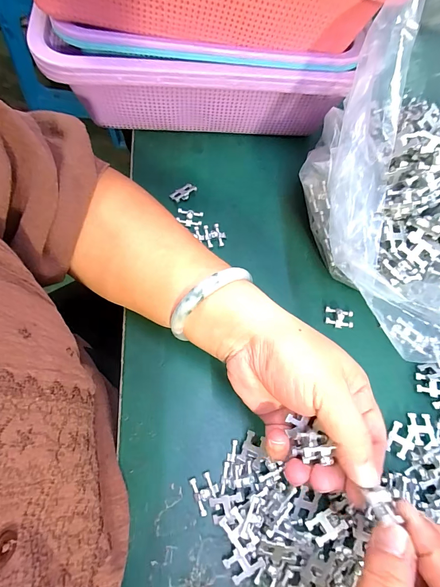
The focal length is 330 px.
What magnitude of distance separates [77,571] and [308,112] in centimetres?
40.4

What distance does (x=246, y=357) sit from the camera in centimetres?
19.7

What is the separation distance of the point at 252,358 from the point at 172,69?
23.9cm

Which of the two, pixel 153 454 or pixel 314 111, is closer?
pixel 153 454

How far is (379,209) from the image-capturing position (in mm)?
249

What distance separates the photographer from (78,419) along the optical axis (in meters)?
0.182

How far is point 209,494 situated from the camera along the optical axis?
227 mm

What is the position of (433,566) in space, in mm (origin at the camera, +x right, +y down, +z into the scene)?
(96, 123, 147)

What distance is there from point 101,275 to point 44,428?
0.114 meters

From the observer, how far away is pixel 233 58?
0.265 metres

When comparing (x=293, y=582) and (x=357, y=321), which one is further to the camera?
(x=357, y=321)

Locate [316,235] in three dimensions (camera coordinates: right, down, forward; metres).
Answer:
(0.091, -0.055, 0.309)

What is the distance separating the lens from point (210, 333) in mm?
211

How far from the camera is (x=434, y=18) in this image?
454mm

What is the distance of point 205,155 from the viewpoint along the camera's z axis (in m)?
0.348

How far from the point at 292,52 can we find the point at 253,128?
8.9cm

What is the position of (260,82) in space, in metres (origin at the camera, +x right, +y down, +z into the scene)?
(0.034, -0.177, 0.276)

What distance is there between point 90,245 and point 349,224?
0.196m

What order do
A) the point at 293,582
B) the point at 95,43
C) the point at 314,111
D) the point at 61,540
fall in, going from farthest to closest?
the point at 314,111 > the point at 95,43 > the point at 293,582 > the point at 61,540

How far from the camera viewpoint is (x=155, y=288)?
223 mm

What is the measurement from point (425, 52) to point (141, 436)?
0.631 meters

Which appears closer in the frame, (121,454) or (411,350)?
(121,454)

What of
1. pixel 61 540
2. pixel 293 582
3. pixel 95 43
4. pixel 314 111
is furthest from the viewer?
pixel 314 111
